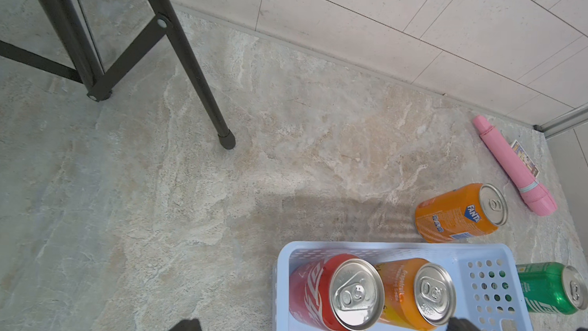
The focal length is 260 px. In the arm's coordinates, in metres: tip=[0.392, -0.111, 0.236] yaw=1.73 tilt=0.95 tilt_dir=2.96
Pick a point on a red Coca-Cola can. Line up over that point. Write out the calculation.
Red Coca-Cola can: pixel (334, 286)
Spot straight below the gripper: (237, 309)
Offset right in the picture ≈ 0.058 m
Offset up in the picture ≈ 0.017 m
Picture right, in the arm's axes = (cos(yaw), sin(yaw)) = (cos(1.73), sin(1.73)) = (-0.159, 0.987)
Picture up, in the arm's axes = (-sin(yaw), cos(yaw)) = (-0.987, -0.159)
Move = offset right × picture right + offset up × picture up = 0.058 × (-0.159, 0.987) + 0.017 × (-0.987, -0.159) = (-0.026, 0.055) m
New position = tip + move = (0.392, -0.111) + (-0.026, 0.055) = (0.366, -0.056) m
Length of the move = √((-0.026)² + 0.055²) = 0.061 m
Lined up already (within 0.02 m)? 0.061 ≥ 0.02, so no
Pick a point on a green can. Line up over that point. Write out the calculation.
Green can: pixel (554, 288)
Spot straight below the gripper: (237, 309)
Offset right in the picture ≈ 0.382 m
Offset up in the picture ≈ 0.018 m
Picture right, in the arm's axes = (cos(yaw), sin(yaw)) = (cos(1.73), sin(1.73)) = (-0.159, 0.987)
Picture up, in the arm's axes = (-sin(yaw), cos(yaw)) = (-0.987, -0.159)
Move = offset right × picture right + offset up × picture up = 0.382 × (-0.159, 0.987) + 0.018 × (-0.987, -0.159) = (-0.079, 0.374) m
New position = tip + move = (0.392, -0.111) + (-0.079, 0.374) = (0.313, 0.263) m
Length of the move = √((-0.079)² + 0.374²) = 0.382 m
Lined up already (within 0.02 m)? 0.382 ≥ 0.02, so no
